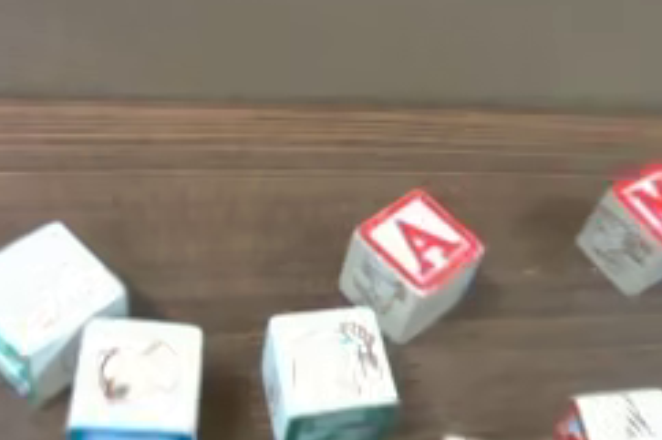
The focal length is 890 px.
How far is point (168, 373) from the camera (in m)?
0.228
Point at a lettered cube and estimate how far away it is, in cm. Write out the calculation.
Pixel: (414, 255)
Edges: (366, 222), (451, 307)
Size in the image = sqrt((451 - 366)**2 + (307 - 222)**2) = 120 px
True size ~ 3.8 cm
Distance = focal length * true size / size in the image = 890 * 3.8 / 120 = 28.2 cm
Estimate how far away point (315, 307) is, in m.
0.286
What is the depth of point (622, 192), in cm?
30.7
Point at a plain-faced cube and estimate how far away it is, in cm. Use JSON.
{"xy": [329, 373], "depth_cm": 24.0}
